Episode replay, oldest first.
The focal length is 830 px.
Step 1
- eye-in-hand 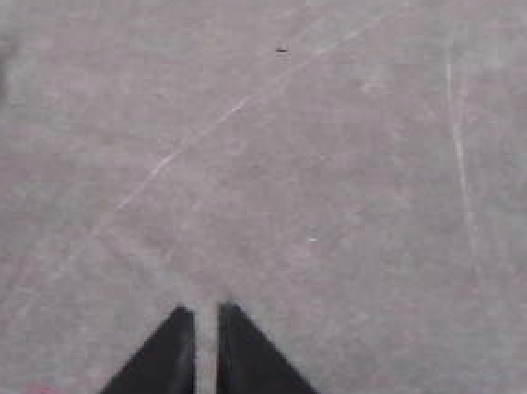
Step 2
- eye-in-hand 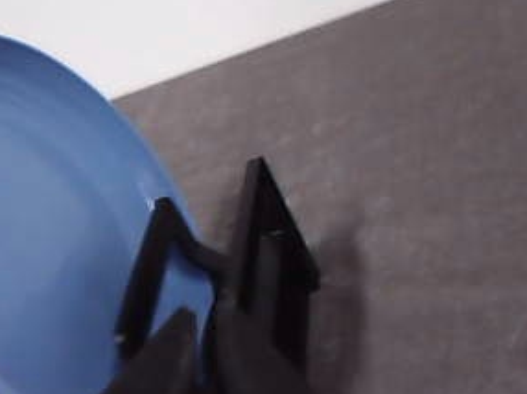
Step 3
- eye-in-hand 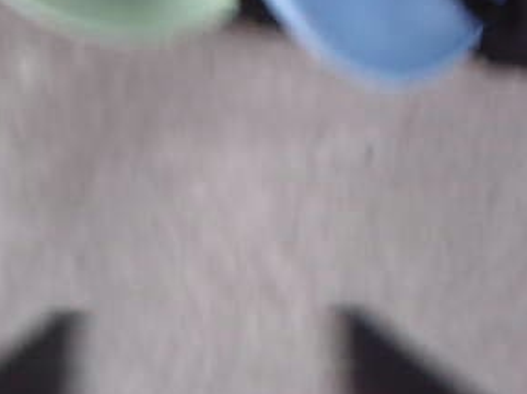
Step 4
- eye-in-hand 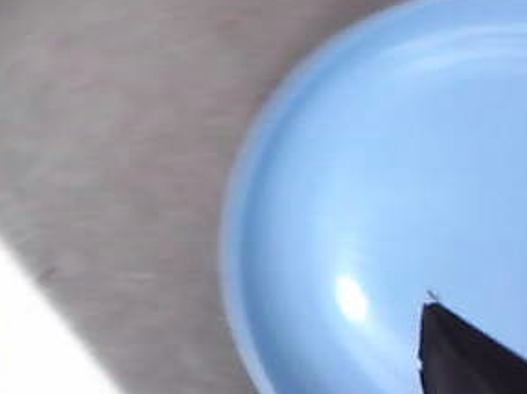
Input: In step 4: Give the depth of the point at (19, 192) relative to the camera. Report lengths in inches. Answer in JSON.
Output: {"result_in": 15.4}
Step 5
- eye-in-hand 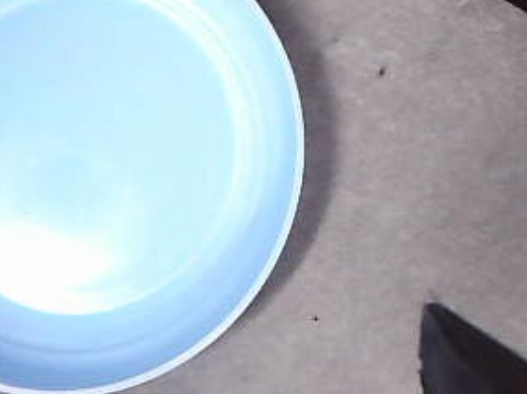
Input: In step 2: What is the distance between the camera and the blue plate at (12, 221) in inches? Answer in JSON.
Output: {"result_in": 14.6}
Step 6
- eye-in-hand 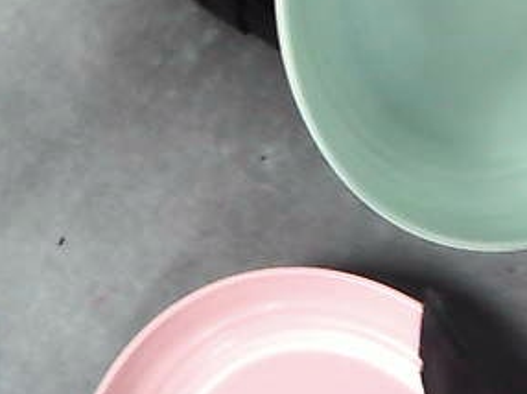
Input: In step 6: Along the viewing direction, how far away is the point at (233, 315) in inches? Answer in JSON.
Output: {"result_in": 14.5}
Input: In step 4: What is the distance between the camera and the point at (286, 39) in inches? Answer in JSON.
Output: {"result_in": 14.4}
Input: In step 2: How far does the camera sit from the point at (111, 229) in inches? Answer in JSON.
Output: {"result_in": 16.8}
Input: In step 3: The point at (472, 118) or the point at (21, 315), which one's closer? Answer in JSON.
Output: {"result": "point at (472, 118)"}
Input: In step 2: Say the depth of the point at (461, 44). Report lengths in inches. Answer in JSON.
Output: {"result_in": 23.5}
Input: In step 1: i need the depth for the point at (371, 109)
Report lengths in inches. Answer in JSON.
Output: {"result_in": 16.5}
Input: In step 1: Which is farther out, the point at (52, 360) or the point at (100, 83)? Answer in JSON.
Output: {"result": "point at (100, 83)"}
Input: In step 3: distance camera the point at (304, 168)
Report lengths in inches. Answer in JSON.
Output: {"result_in": 15.4}
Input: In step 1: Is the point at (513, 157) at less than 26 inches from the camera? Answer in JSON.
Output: {"result": true}
